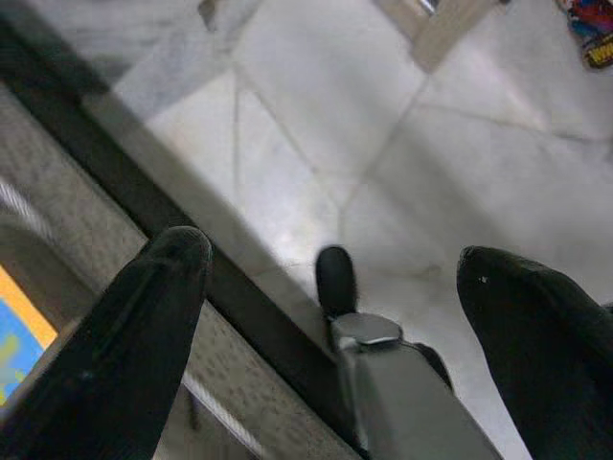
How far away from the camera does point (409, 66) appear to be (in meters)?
0.631

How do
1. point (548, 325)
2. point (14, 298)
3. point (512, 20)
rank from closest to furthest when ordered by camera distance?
1. point (548, 325)
2. point (14, 298)
3. point (512, 20)

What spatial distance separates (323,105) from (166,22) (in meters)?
0.296

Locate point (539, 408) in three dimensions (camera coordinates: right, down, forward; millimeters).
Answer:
(42, 33, 72)

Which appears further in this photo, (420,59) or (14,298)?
(420,59)

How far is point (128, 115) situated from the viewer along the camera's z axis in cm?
66.4

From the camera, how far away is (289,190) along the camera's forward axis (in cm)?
65.6

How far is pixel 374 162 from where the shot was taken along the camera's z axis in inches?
25.45

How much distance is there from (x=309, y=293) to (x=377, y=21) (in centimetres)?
45.6

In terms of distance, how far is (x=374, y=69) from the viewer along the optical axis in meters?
0.634

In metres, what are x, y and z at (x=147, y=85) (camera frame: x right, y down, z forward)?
(-0.278, -0.242, 0.658)

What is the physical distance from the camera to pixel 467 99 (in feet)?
2.076

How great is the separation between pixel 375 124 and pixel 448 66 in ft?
0.479

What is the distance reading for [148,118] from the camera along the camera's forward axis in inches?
26.07

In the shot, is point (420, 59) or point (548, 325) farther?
point (420, 59)

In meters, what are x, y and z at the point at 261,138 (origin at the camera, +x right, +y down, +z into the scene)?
(-0.086, -0.150, 0.652)

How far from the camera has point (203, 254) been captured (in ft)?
0.314

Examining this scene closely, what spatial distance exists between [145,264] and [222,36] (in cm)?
66.5

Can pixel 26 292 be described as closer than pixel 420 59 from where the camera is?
Yes

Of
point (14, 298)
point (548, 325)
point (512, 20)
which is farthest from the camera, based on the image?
point (512, 20)

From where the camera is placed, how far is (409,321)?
66.3 centimetres

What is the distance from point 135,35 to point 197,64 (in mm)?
118

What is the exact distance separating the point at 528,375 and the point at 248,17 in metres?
0.694
